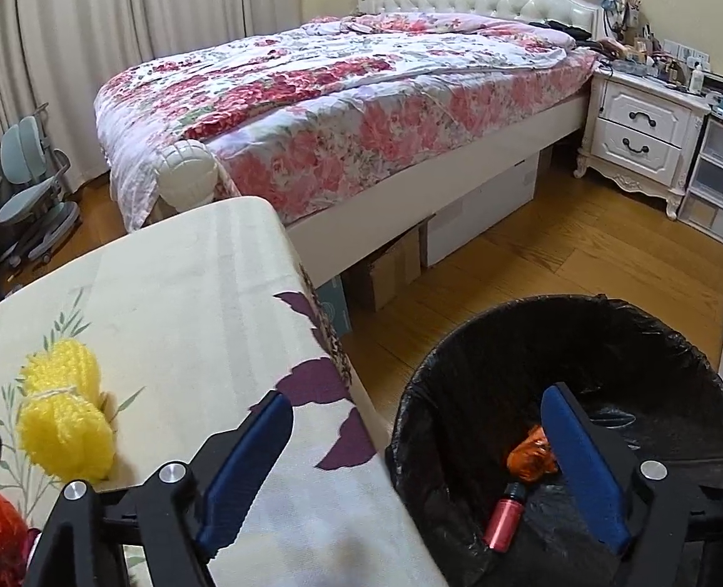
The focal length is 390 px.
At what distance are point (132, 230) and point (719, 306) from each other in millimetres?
1630

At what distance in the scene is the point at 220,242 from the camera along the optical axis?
0.284 metres

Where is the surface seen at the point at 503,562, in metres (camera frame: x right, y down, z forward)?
(0.098, 0.202, 0.219)

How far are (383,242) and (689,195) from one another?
1394 mm

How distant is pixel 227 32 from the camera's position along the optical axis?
2265 mm

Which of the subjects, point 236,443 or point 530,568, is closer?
point 236,443

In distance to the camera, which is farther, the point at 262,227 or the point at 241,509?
the point at 262,227

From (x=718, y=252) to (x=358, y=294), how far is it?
1.492 metres

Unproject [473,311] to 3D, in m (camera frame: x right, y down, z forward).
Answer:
(0.311, 0.049, 1.035)

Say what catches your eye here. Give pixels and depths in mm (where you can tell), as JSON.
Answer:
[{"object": "white nightstand", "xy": [639, 130], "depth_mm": 1172}, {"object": "orange wrapper", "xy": [526, 458], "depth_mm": 290}, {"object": "black-lined trash bin", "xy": [692, 374], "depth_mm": 222}, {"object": "table", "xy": [173, 286], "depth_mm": 251}, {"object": "desk chair", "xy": [32, 192]}, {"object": "floral cover", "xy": [348, 105], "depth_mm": 638}]

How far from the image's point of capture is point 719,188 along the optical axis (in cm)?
103.1

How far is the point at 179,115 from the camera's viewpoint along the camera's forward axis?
57.9 centimetres

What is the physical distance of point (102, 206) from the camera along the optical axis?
6.475 feet

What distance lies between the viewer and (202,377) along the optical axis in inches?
7.55

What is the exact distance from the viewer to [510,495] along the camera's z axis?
279 millimetres

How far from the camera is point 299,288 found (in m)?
0.242

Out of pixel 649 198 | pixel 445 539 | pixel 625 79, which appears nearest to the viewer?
pixel 445 539

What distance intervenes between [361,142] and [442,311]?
0.540 m
